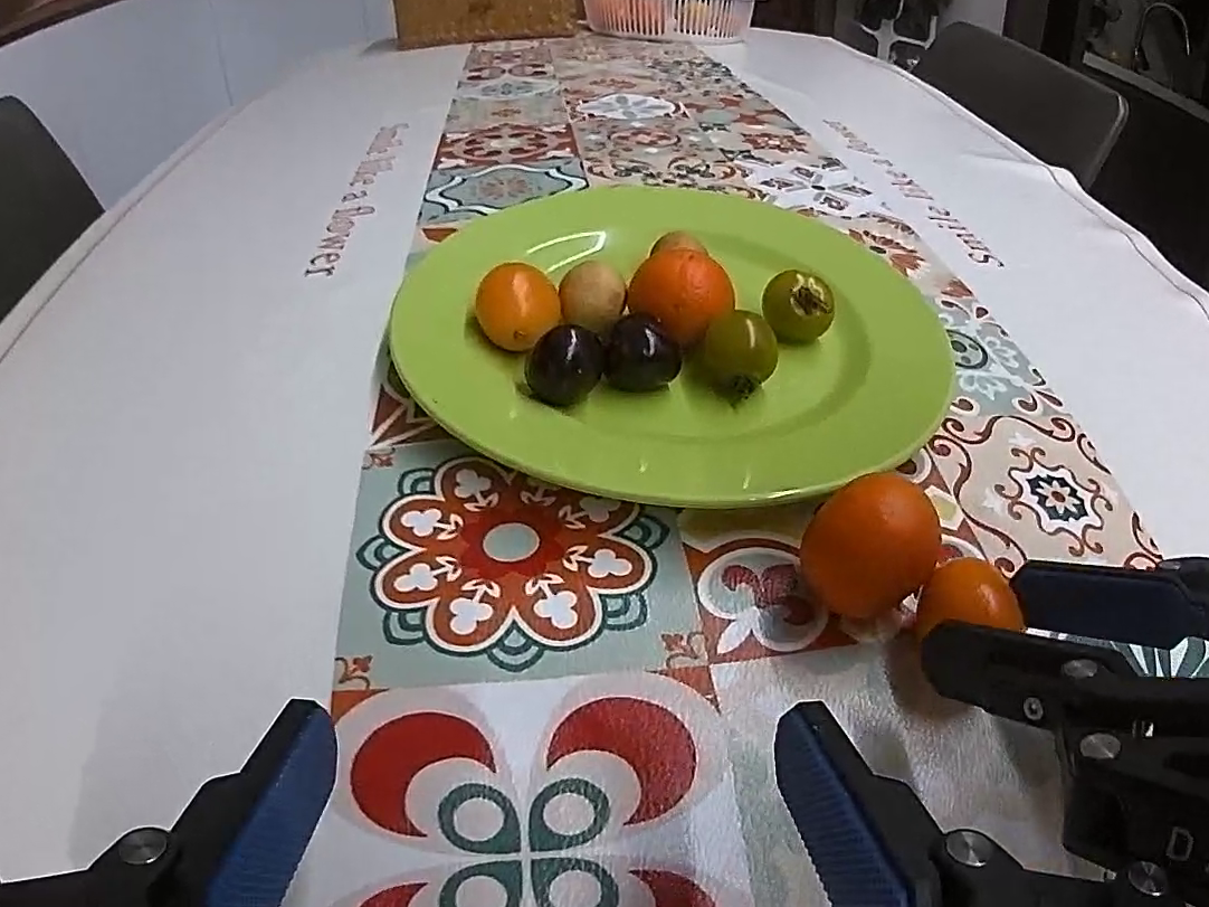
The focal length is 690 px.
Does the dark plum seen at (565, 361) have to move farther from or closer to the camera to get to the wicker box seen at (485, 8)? farther
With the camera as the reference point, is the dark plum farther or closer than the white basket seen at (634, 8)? closer
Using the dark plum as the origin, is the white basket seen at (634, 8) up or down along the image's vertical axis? up
